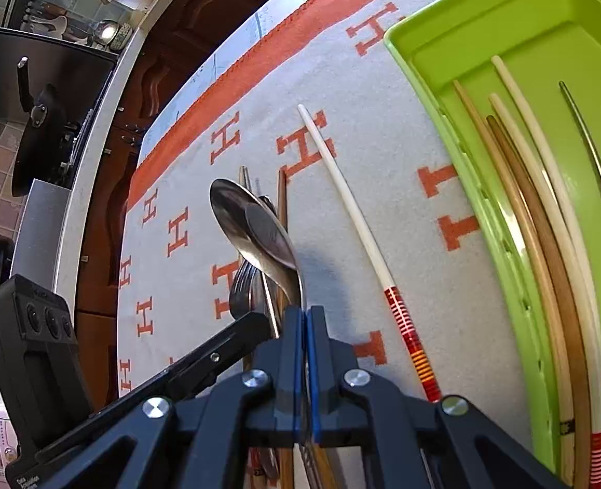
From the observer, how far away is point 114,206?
0.546 meters

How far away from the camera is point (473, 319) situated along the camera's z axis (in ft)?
0.382

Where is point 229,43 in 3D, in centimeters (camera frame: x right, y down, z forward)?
(-10.2, -28.1, 37.5)

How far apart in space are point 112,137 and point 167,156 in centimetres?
30.8

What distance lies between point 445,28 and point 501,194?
82 mm

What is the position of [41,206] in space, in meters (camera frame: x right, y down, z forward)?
(-0.492, -0.066, 0.450)

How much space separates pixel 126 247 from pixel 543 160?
0.499 metres

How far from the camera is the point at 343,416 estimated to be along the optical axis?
7.2 centimetres

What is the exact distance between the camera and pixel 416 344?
12.8cm

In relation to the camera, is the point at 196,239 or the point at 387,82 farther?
the point at 196,239

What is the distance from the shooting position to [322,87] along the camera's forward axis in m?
0.211

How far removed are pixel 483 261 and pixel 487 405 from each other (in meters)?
0.062

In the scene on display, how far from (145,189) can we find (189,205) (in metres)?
0.175

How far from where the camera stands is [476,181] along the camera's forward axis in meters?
0.090

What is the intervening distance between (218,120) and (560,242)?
317 mm

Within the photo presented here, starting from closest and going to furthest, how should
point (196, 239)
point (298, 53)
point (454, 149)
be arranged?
point (454, 149) → point (298, 53) → point (196, 239)

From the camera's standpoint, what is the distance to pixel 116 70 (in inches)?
24.12

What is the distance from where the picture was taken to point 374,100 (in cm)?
17.7

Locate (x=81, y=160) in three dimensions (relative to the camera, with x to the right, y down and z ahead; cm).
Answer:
(-42.6, -15.8, 49.4)

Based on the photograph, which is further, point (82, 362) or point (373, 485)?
point (82, 362)

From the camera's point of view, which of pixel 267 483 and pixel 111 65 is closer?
pixel 267 483

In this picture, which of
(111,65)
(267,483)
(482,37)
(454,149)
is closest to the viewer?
(454,149)

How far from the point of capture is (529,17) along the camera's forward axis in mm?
96
